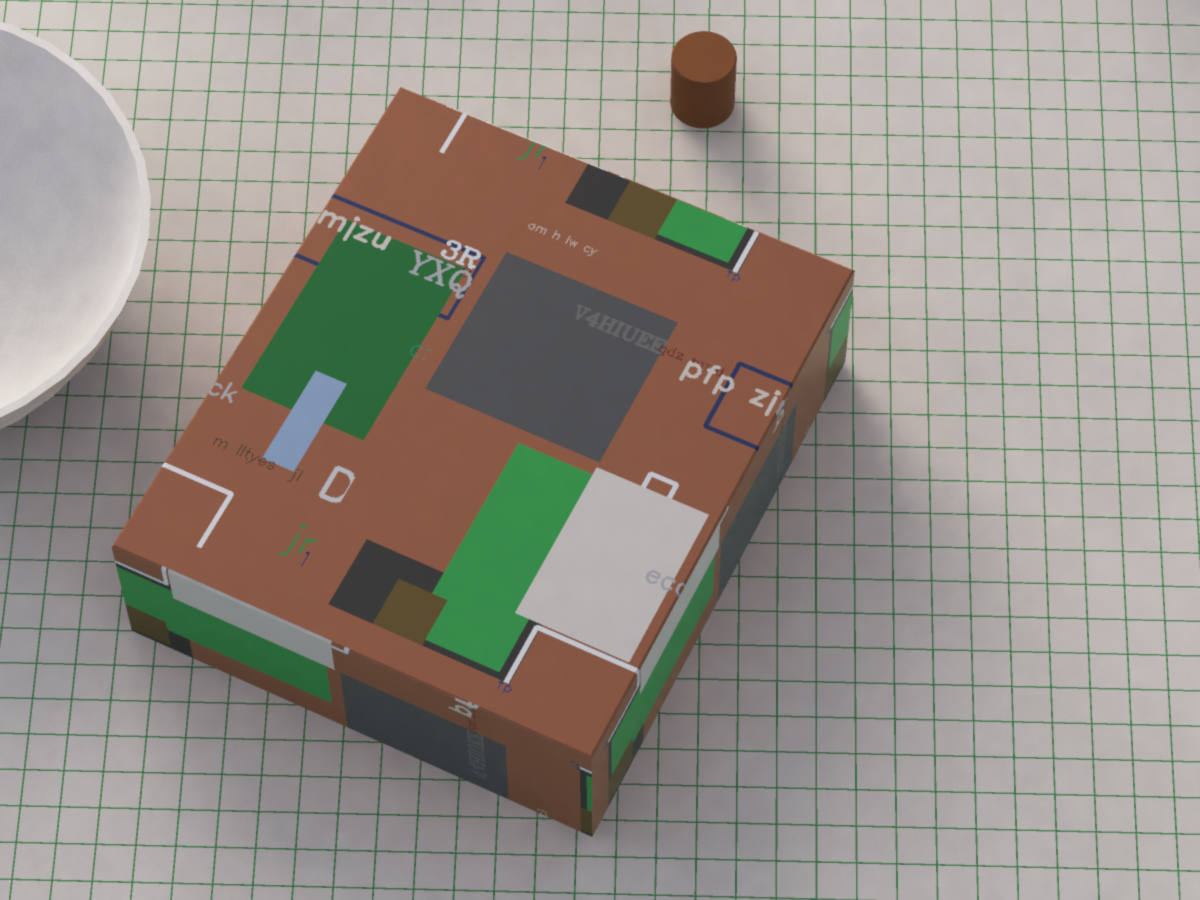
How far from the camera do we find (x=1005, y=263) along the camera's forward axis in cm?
131.1

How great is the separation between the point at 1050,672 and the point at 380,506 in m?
0.228

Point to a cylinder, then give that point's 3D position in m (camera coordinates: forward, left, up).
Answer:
(703, 79), at (1.316, -0.036, 0.130)

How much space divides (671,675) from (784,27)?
271mm

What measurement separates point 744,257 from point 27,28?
0.297 m

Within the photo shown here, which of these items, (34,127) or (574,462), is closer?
(574,462)

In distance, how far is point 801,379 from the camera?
1227 millimetres

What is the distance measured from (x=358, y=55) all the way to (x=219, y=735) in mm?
274

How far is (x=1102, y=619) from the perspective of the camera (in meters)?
1.241

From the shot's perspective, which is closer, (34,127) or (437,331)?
(437,331)

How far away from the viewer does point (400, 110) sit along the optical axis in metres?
1.271

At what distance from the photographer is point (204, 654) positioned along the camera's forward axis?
1227 millimetres

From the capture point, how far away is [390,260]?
1.241 m

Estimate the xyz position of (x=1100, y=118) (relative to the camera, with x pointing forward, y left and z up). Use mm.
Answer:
(1342, -179, 119)

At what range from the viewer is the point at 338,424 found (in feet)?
3.969

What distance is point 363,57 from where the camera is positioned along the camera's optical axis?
53.36 inches

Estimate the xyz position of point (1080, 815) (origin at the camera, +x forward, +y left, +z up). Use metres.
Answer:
(1.206, -0.154, -0.118)
